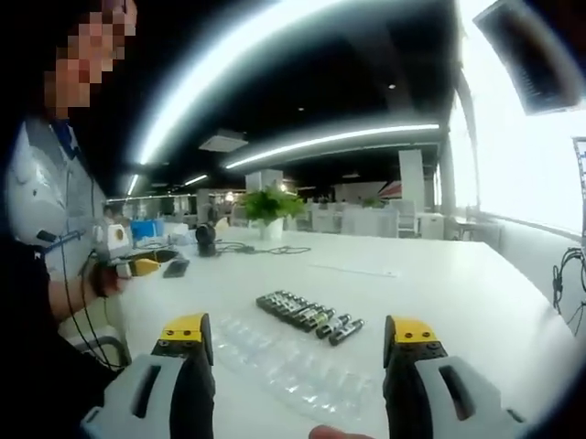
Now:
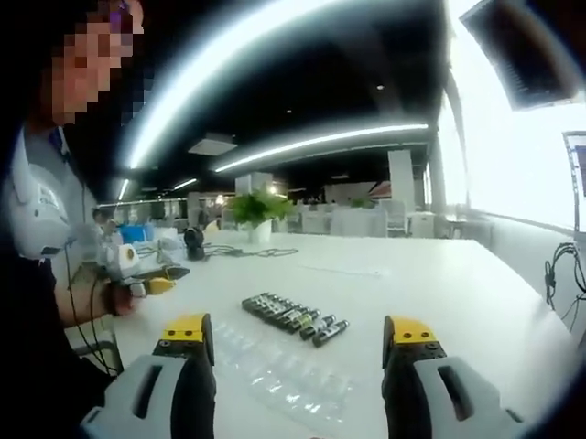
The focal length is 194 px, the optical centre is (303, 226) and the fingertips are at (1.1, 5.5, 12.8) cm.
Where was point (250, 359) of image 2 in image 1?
[266, 358]
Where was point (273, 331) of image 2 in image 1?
[289, 329]
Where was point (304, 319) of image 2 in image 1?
[320, 318]
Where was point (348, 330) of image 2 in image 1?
[364, 329]
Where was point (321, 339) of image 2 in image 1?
[338, 338]
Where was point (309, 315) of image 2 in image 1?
[324, 313]
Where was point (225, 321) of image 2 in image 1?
[239, 319]
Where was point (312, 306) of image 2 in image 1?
[327, 305]
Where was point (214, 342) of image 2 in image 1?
[225, 341]
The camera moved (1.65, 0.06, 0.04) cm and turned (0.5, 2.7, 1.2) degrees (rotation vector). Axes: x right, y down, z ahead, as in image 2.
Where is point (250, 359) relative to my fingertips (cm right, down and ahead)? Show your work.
In image 1: (266, 358)
Lens distortion: too large to triangulate
Depth by eye ≈ 21.1 cm
Right of the camera ≈ -7.3 cm
Down from the camera ≈ 18.2 cm
Offset = (right, down, depth) - fingertips = (-7.3, 18.2, 21.1) - (1.1, 5.5, 12.8) = (-8.4, 12.7, 8.3) cm
Would the fingertips close on that exact spot? no
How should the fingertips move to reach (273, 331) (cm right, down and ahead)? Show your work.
In image 1: (289, 329)
Lens distortion: too large to triangulate
Depth by eye ≈ 28.3 cm
Right of the camera ≈ -5.0 cm
Down from the camera ≈ 17.4 cm
Offset = (right, down, depth) - fingertips = (-5.0, 17.4, 28.3) - (1.1, 5.5, 12.8) = (-6.1, 11.9, 15.5) cm
Would the fingertips close on that exact spot? no
